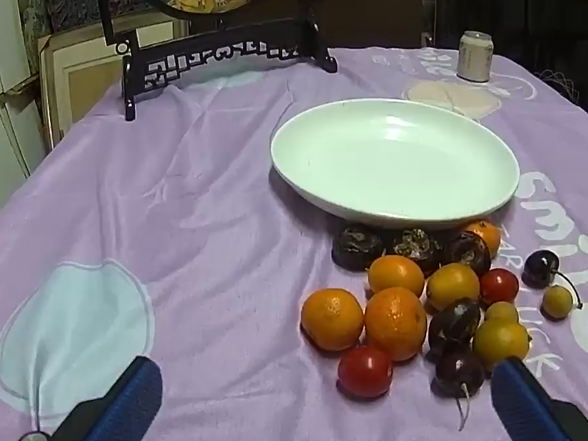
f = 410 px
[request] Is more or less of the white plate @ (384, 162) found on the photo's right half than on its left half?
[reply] more
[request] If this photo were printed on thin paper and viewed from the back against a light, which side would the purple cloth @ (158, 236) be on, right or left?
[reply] right
